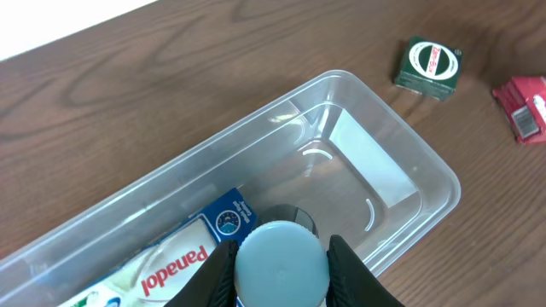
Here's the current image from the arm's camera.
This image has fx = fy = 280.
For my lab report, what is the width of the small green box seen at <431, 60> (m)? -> 0.063m
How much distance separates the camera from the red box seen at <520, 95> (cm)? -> 29.6cm
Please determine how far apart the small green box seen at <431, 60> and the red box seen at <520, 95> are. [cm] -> 9.8cm
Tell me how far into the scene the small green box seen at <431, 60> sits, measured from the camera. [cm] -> 31.7cm
